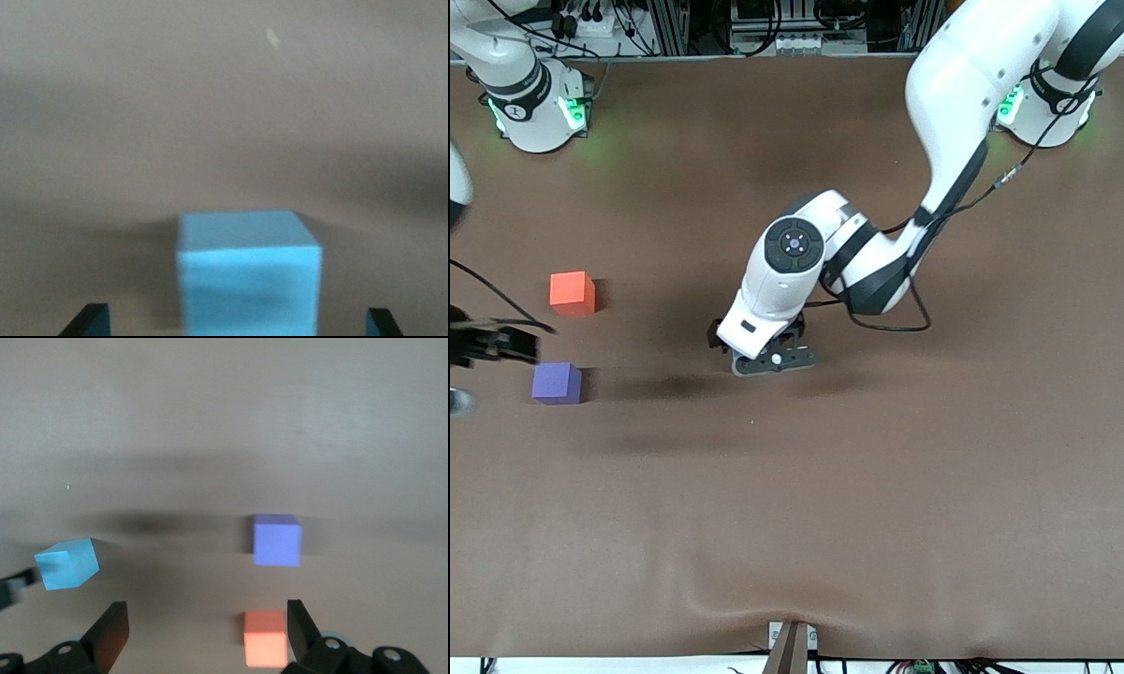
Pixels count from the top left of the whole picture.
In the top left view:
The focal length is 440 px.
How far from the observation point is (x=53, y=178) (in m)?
0.228

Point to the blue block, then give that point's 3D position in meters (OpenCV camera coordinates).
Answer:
[248,293], at (0.011, 0.053, 0.183)

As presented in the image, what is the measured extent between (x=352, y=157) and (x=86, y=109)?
142 mm

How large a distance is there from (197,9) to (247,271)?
12.9 cm

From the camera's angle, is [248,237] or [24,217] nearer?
[248,237]

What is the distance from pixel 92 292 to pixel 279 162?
0.121 metres

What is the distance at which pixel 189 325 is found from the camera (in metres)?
0.184

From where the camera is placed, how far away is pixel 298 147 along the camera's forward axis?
23.3 centimetres

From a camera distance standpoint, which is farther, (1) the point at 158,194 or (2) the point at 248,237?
(1) the point at 158,194

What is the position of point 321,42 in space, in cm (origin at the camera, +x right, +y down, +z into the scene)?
(5.1, -6.6, 22.4)

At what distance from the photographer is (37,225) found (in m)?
0.231

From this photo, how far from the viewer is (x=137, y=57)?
0.220 m

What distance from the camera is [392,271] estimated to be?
0.822ft

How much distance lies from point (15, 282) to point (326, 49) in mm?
202

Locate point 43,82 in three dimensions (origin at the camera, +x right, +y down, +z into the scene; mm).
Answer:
(-87, -41, 219)

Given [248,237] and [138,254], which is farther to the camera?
[138,254]

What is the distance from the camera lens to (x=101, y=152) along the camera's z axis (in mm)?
227

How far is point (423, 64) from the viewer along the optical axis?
23.1cm
